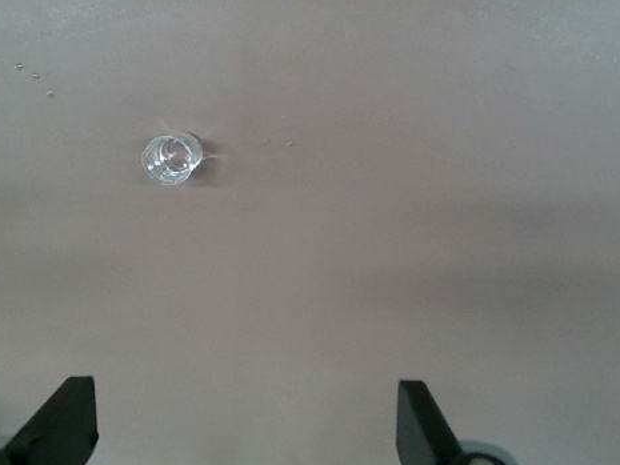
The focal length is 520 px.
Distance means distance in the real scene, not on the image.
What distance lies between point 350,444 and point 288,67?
1.507ft

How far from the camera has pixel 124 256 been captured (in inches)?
22.92

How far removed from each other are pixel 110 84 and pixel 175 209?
150 mm

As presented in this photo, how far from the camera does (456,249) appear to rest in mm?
583

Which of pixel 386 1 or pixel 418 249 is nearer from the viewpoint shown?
pixel 386 1

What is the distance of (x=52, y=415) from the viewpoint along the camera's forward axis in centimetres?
12.5

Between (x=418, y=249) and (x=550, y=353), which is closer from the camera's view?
(x=418, y=249)

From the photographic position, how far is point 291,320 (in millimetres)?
607

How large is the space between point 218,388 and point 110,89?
0.370 meters

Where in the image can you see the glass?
[174,157]

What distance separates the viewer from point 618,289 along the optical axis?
598 mm

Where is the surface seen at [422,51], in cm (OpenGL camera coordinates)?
(11.3, 18.4, -51.9)

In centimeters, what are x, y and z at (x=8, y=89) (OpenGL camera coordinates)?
(-32.2, 15.2, -52.5)

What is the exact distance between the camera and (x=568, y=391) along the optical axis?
2.087 feet

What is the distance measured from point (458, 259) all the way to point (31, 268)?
0.489 meters

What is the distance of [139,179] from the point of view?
0.556 metres

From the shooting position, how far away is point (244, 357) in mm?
621

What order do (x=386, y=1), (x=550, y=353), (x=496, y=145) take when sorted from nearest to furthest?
(x=386, y=1)
(x=496, y=145)
(x=550, y=353)
